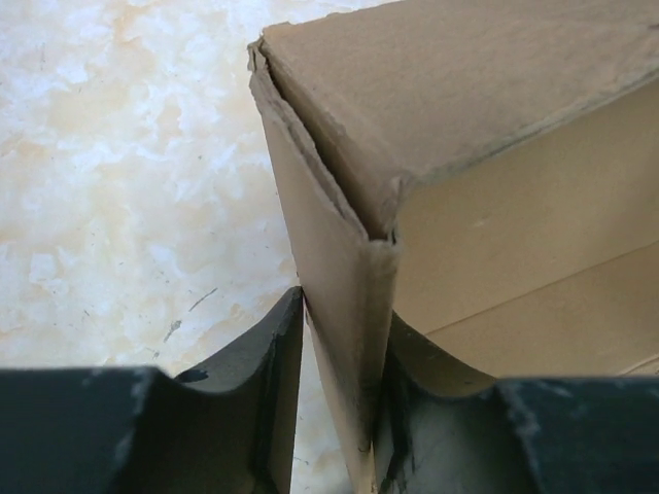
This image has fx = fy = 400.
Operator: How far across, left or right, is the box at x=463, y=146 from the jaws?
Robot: 2.0 centimeters right
